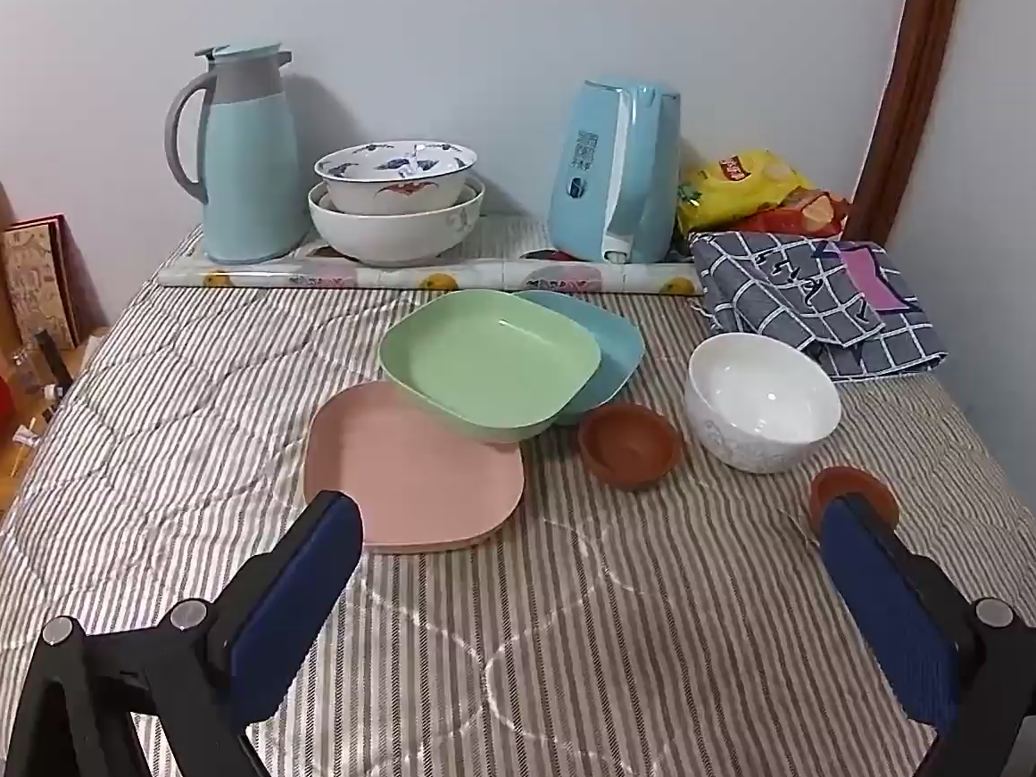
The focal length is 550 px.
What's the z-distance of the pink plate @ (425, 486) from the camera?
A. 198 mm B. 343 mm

B.

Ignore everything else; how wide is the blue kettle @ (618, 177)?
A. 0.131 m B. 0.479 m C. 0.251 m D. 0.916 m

A.

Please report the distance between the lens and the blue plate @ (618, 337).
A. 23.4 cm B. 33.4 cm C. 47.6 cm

C.

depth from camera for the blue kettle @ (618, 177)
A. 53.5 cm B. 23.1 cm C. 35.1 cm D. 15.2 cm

A.

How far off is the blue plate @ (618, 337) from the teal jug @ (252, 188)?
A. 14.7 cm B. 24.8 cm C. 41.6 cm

C.

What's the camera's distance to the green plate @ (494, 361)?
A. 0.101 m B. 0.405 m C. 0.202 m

B.

